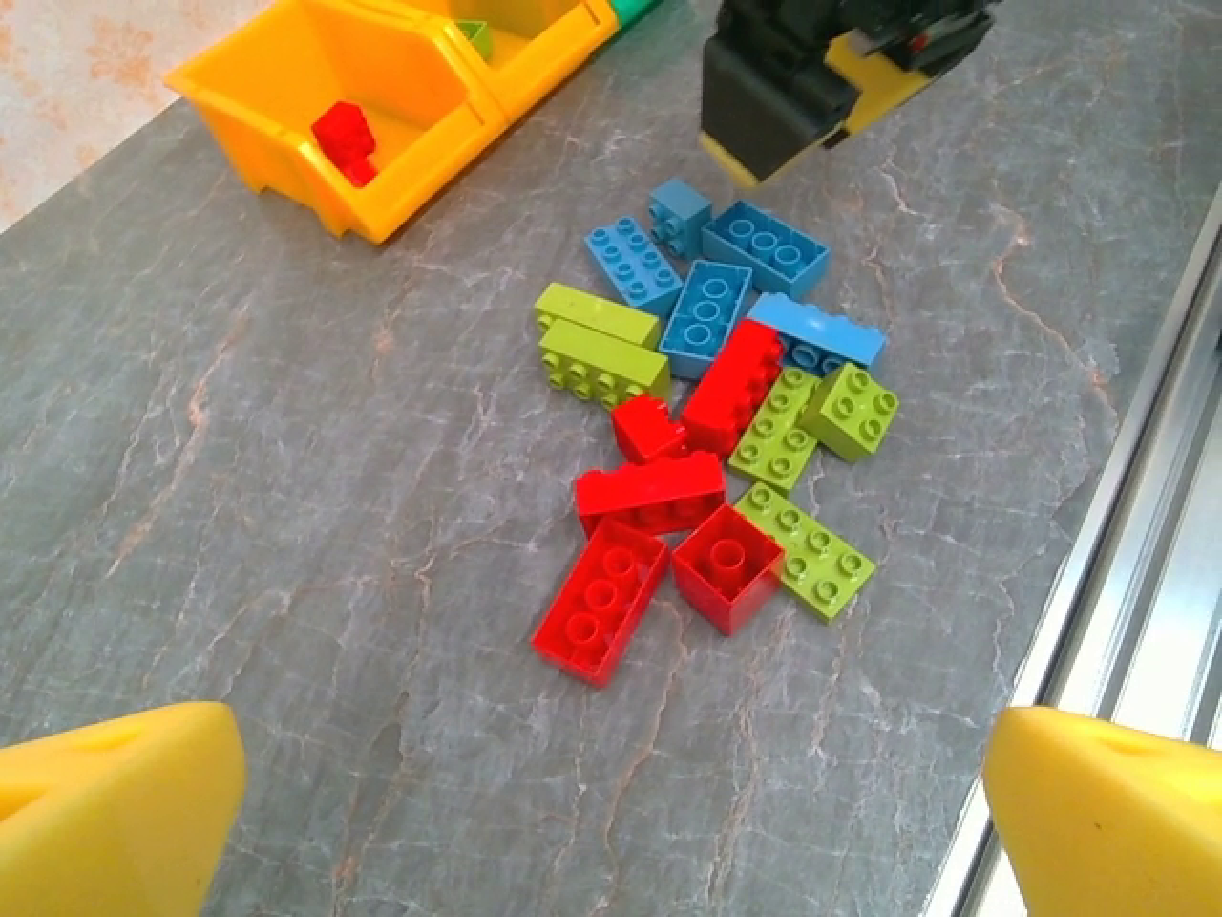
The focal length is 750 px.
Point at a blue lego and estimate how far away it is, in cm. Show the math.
Location: (749, 237)
Edge pixels: (711, 222), (817, 282)
Size in the image = √((817 - 711)² + (282 - 222)²) = 122 px
Real size ≈ 6.9 cm
Distance from the camera = focal length · real size / size in the image = 750 · 6.9 / 122 = 42.4 cm
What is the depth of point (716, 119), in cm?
31.2
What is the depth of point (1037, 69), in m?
0.476
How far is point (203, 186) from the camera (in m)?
0.540
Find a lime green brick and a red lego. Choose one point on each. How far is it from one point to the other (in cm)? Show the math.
Lime green brick: pixel (825, 572), depth ≈ 31.7 cm
Red lego: pixel (583, 635), depth ≈ 31.0 cm
Offset in the image plane ≈ 10.5 cm
Depth offset = 31.7 - 31.0 = 0.7 cm
Distance = √(offset in the image plane² + depth offset²) = √(10.5² + 0.7²) = 10.5 cm
